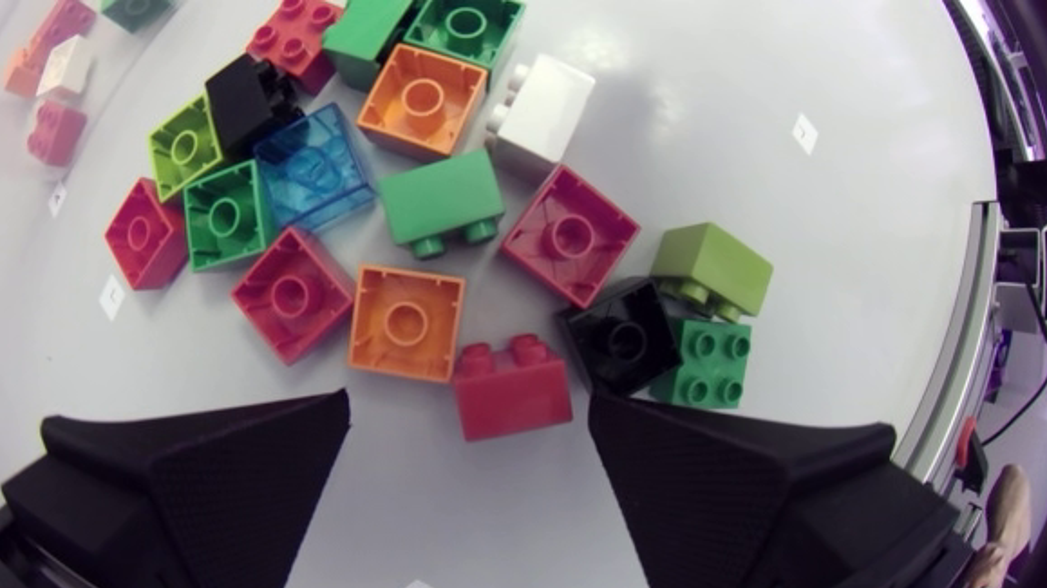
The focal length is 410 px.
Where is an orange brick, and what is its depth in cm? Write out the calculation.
Location: (407, 324)
Edges: (353, 316), (457, 331)
Span in the image = √((457 - 353)² + (331 - 316)²) = 105 px
Physical span ≈ 3.1 cm
Distance from the camera = focal length × physical span / span in the image = 410 × 3.1 / 105 = 12.1 cm
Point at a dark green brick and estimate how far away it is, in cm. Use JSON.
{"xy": [713, 359], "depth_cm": 12.3}
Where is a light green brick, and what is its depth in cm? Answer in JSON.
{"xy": [713, 268], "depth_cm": 10.9}
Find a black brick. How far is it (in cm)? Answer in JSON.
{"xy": [619, 339], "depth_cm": 12.6}
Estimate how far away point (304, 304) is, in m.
0.119
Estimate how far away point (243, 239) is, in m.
0.129
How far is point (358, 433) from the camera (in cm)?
14.3
